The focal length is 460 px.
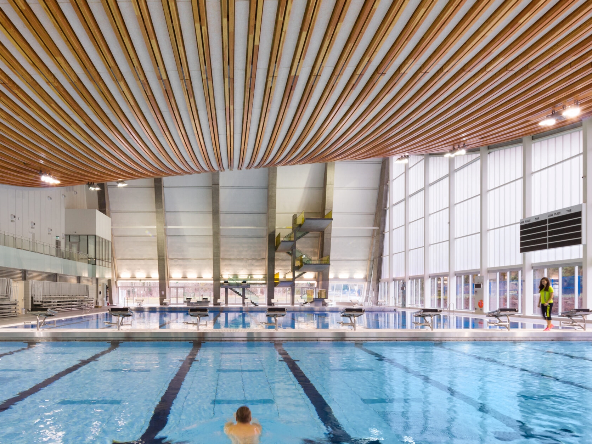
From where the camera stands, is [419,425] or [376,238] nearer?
[419,425]

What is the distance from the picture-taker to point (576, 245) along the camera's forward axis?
13.8 meters

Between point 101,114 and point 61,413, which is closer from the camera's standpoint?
point 61,413

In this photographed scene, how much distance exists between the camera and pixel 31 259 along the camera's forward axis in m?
17.7

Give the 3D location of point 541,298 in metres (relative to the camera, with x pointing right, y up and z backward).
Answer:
(5.93, -1.88, -11.70)

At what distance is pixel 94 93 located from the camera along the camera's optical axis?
718cm

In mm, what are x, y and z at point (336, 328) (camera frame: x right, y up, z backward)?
(1051, -2849, -12203)

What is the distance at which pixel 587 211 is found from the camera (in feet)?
45.7

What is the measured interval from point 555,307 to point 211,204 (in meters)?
16.0

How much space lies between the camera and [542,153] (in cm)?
1610

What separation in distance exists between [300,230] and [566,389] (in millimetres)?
17650

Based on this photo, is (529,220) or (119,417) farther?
(529,220)

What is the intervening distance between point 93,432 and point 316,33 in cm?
522

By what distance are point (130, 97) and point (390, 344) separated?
706 centimetres

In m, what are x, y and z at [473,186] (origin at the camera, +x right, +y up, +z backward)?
(7.25, 1.41, -19.88)

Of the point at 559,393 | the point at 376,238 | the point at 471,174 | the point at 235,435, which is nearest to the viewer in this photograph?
the point at 235,435

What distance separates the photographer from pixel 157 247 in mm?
25329

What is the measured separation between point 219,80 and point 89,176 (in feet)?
26.4

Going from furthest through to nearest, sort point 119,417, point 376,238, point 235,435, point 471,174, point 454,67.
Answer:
point 376,238
point 471,174
point 454,67
point 119,417
point 235,435

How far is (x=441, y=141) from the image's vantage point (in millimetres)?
11757

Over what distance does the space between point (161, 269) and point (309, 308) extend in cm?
875

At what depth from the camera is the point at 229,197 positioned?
23864 millimetres

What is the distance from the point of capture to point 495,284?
61.1ft
